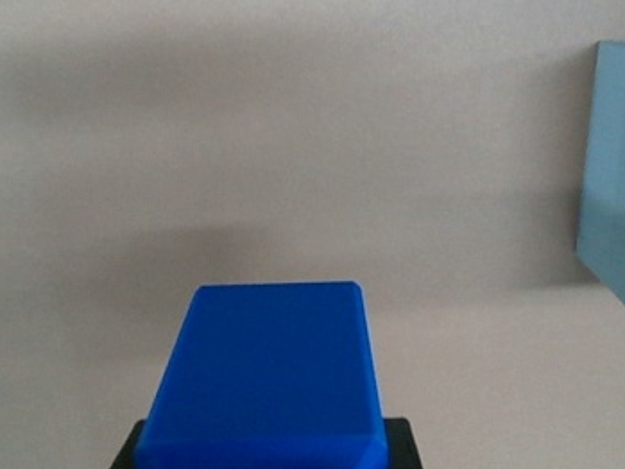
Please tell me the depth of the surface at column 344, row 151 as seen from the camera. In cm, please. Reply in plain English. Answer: Approximately 27.8 cm.
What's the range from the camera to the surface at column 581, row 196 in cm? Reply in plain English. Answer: The camera is 28.5 cm from the surface at column 581, row 196.
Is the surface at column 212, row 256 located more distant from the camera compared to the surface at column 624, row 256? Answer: yes
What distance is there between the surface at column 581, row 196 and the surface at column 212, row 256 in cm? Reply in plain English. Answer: Best guess: 15.7 cm.
